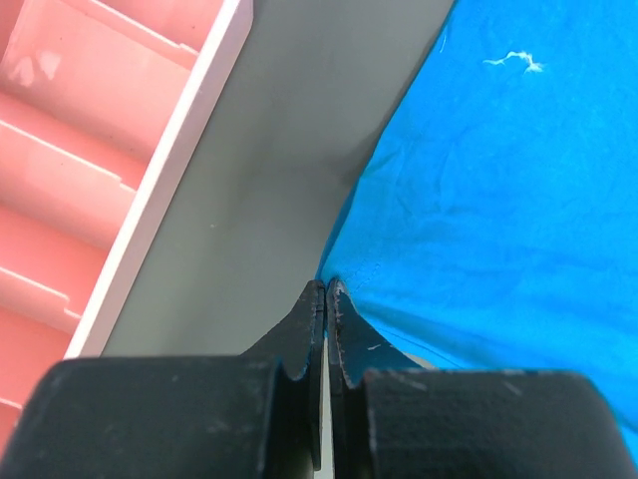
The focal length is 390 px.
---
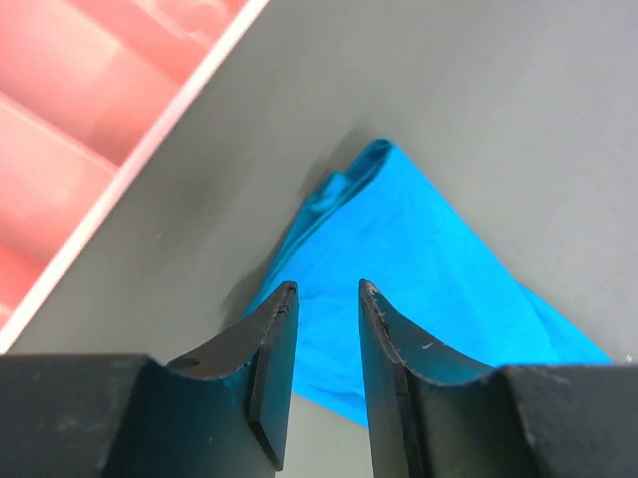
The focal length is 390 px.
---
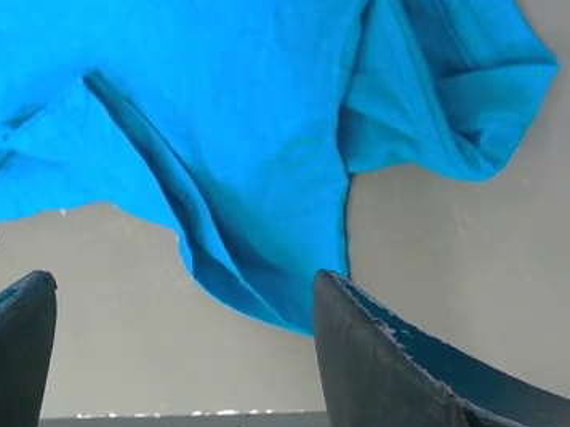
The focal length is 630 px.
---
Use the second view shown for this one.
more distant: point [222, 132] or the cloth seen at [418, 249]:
the cloth seen at [418, 249]
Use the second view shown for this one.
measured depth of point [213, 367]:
70 millimetres
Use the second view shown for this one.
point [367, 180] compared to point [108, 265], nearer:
point [108, 265]
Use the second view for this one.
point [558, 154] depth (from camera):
324 millimetres
